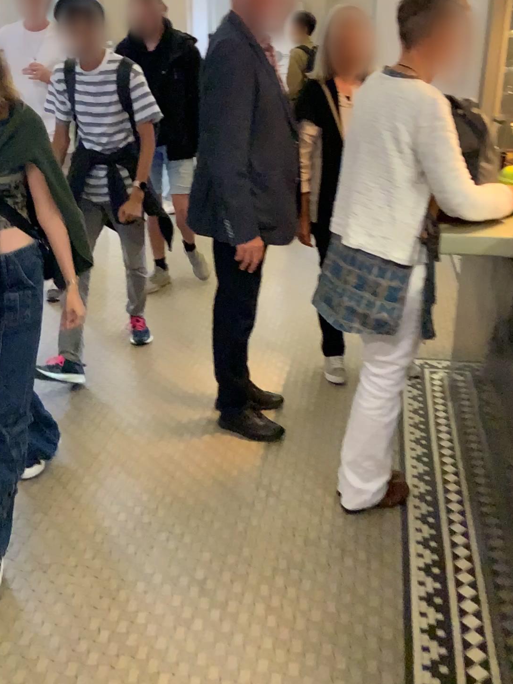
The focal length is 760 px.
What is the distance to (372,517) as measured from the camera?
2547 millimetres

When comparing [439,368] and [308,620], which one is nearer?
[308,620]

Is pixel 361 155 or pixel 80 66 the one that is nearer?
pixel 361 155

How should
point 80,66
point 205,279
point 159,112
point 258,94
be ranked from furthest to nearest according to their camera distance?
1. point 205,279
2. point 159,112
3. point 80,66
4. point 258,94

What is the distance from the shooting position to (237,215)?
2.54m

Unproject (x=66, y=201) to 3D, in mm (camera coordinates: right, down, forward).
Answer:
(-557, -414, 2233)

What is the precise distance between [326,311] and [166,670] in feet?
3.57

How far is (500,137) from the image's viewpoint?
86.7 inches

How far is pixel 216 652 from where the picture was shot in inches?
78.8

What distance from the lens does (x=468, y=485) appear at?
270 centimetres

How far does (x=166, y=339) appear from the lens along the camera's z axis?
3914 millimetres

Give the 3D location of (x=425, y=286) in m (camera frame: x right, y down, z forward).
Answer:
(0.49, -0.16, 2.19)

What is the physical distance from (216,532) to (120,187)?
1.66 m

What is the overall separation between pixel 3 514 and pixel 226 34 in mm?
1634

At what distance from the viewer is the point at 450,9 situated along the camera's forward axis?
77.7 inches

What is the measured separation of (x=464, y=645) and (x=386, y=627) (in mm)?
208

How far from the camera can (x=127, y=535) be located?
2451 mm

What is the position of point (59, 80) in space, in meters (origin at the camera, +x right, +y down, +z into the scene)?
(-0.87, -1.16, 3.34)

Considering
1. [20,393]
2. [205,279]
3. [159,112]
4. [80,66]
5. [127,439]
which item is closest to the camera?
[20,393]

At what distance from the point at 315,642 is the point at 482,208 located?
4.13ft

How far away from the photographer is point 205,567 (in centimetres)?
231

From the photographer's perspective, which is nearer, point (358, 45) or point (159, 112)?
point (358, 45)

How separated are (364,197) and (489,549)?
1.11 meters
